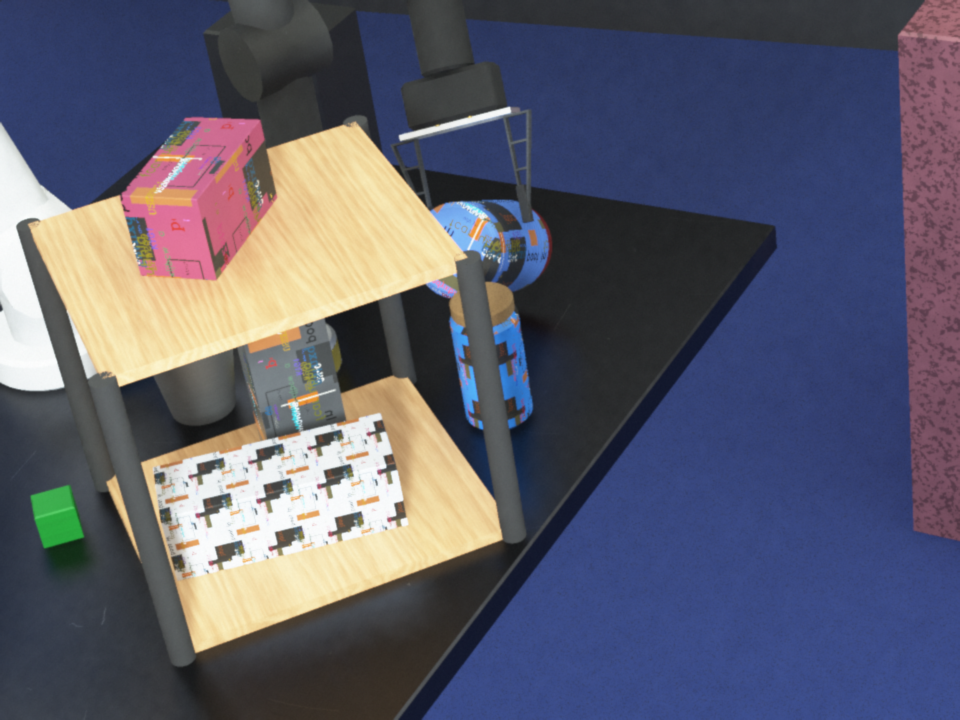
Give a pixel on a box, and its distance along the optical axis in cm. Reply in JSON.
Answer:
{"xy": [199, 198], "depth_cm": 163.5}

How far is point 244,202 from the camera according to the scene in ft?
5.605

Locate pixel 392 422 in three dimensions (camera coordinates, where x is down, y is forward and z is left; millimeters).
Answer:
(56, 1945, 79)

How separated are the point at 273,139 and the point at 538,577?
1.160m

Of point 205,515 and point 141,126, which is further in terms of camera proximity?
point 141,126

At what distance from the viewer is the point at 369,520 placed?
1.808m

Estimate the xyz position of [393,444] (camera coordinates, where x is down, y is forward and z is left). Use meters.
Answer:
(0.075, 1.917, 0.077)

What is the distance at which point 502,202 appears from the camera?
6.661 feet

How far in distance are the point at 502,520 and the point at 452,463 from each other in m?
0.113

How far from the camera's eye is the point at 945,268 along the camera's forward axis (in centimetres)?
288.3

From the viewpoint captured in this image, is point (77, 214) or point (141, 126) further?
point (141, 126)

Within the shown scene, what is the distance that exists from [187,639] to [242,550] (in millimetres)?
107

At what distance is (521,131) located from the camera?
171.30 inches

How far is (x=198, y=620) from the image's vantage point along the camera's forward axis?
1.755 m

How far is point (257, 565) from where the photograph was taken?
70.99 inches

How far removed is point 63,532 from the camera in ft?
6.152

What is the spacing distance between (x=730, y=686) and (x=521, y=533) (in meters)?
1.249

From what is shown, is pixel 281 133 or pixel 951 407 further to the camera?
pixel 951 407
